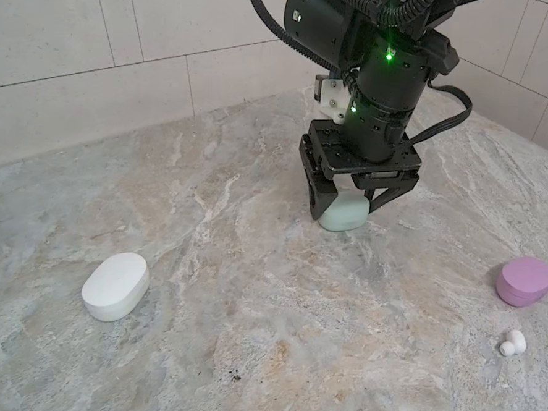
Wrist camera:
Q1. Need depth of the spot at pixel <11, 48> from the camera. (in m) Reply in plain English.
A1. Relative to the camera, the spot at pixel <11, 48> sits at a depth of 0.526 m.

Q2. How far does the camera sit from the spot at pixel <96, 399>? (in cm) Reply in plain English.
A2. The spot at pixel <96, 399> has a depth from the camera of 30.9 cm.

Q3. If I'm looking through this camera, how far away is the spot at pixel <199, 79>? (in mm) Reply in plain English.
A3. Relative to the camera, the spot at pixel <199, 79> sits at a depth of 664 mm.

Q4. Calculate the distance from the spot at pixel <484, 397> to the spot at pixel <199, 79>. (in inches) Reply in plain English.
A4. The straight-line distance between the spot at pixel <484, 397> and the spot at pixel <199, 79> is 21.9 in.

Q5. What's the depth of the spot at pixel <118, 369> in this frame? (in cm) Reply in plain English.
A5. Along the camera's viewing axis, the spot at pixel <118, 369> is 32.6 cm out.

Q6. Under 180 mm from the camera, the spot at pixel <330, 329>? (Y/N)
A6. N

